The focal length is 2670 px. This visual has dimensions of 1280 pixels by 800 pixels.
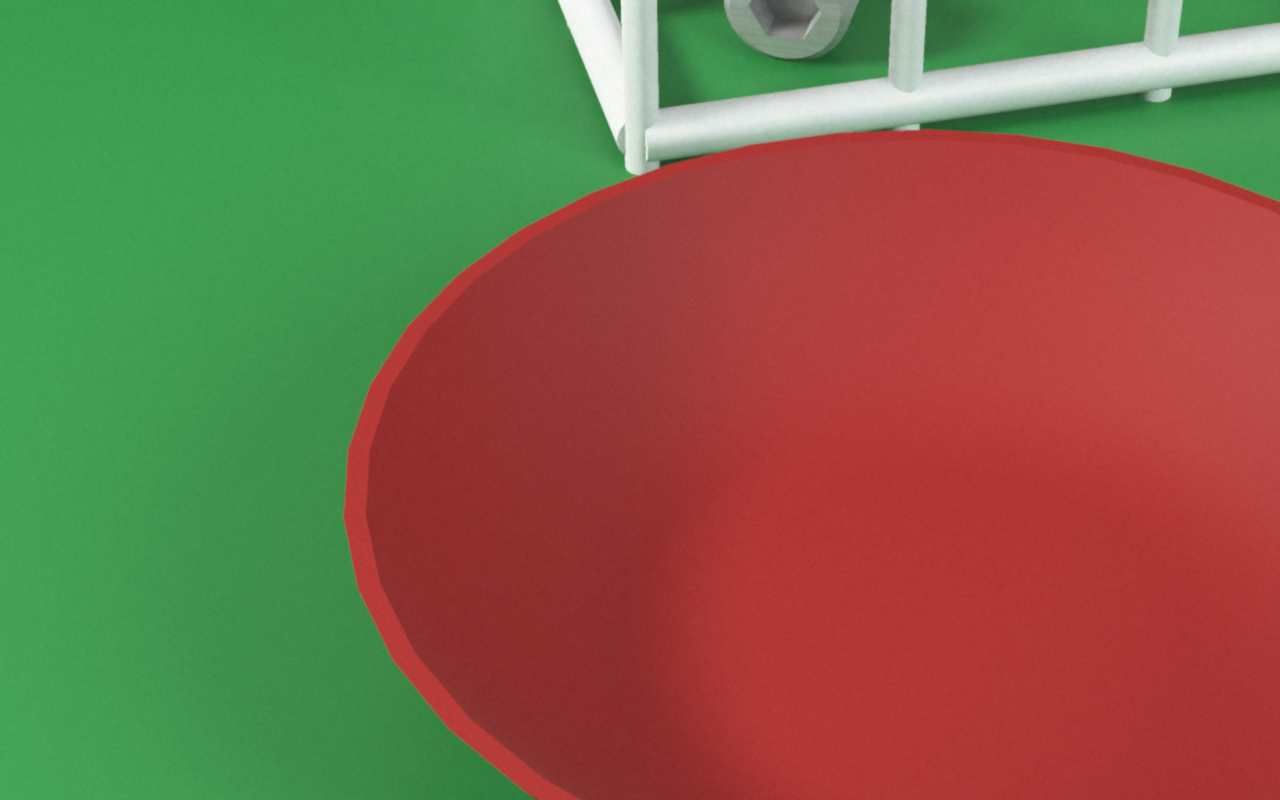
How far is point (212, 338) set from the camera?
1.481 ft

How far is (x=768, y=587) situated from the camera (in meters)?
0.394

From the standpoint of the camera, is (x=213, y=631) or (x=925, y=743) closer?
(x=925, y=743)

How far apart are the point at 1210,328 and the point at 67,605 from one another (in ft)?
0.591

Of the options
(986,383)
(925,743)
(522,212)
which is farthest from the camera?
(522,212)

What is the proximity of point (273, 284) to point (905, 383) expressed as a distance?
4.48 inches

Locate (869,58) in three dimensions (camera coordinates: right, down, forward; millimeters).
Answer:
(45, -66, 518)

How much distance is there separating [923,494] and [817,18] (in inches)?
5.23

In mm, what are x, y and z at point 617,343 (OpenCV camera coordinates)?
(-4, -9, 416)

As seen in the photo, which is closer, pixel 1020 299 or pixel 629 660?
pixel 629 660

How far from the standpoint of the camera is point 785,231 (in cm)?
42.9

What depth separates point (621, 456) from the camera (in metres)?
0.409

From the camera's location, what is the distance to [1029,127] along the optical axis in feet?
1.634

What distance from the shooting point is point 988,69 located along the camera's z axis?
494mm

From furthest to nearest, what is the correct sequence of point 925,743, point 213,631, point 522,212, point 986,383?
point 522,212
point 986,383
point 213,631
point 925,743

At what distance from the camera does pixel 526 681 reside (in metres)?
0.365

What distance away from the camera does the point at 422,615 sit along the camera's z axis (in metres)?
0.357

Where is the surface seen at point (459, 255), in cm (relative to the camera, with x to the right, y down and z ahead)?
(-3.2, -2.5, 46.9)

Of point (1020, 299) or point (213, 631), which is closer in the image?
point (213, 631)

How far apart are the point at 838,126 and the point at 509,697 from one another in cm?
16.9

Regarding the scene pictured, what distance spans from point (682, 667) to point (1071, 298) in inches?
3.70

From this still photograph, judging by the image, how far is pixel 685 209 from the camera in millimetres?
425
